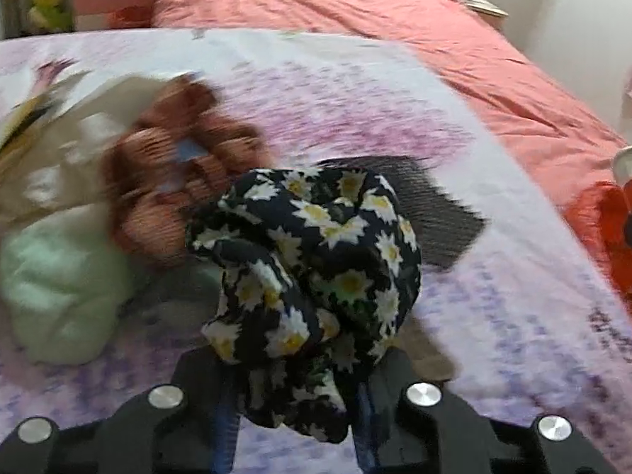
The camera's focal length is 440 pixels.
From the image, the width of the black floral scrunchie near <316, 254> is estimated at 43 mm.
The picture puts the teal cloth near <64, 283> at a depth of 176 mm.
